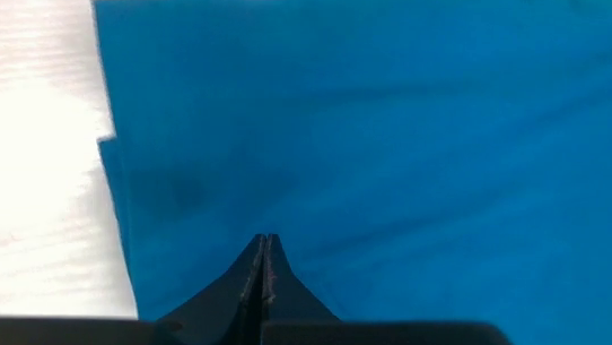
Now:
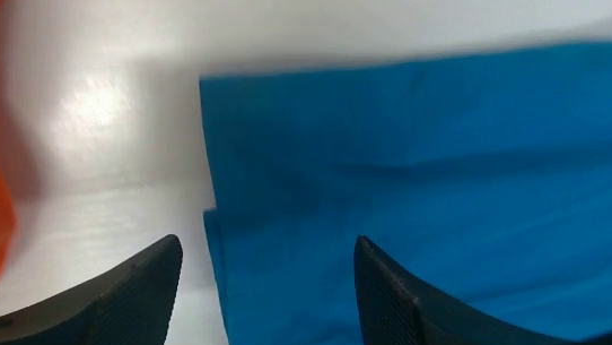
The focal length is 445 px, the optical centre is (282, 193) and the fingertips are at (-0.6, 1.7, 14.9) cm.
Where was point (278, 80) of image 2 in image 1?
[174, 3]
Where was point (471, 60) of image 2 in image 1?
out of view
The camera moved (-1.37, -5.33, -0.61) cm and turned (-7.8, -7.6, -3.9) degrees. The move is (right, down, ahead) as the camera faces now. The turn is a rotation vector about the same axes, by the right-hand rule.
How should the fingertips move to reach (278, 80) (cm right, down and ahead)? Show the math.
Same point in image 1: (174, 3)
Lens distortion: small
With the camera's turn undone = (174, 3) rotated by (7.8, 7.6, 3.9) degrees = (245, -74)
Parallax in y = -74 - 80 = -154 px
Pixels from centre = -74 - 193 = -267 px
Depth = (focal length * move down - pixels from centre * move ahead) / parallax = (445 * (-5.33) - (-267) * (-0.61)) / (-154) = (-2371.85 - 162.87) / (-154) = -2534.72 / (-154) = 16.5 cm
Right of the camera = (x - centre x) * depth / focal length = (278 - 282) * 16.5 / 445 = -0.1 cm
Down from the camera = (y - centre y) * depth / focal length = (80 - 193) * 16.5 / 445 = -4.2 cm
From the fingertips = (right, down, depth) - fingertips = (-0.1, -4.2, 16.5) - (-0.6, 1.7, 14.9) = (0.5, -5.9, 1.6) cm
Is that point where the fingertips would close? no
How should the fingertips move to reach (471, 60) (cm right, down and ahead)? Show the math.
Same point in image 1: out of view, so can't triangulate
Estimated depth ≈ 17.5 cm
Right of the camera = (x - centre x) * depth / focal length = (471 - 282) * 17.5 / 445 = 7.4 cm
Down from the camera = (y - centre y) * depth / focal length = (60 - 193) * 17.5 / 445 = -5.2 cm
From the fingertips = (right, down, depth) - fingertips = (7.4, -5.2, 17.5) - (-0.6, 1.7, 14.9) = (8.0, -6.9, 2.6) cm
Is that point where the fingertips would close? no
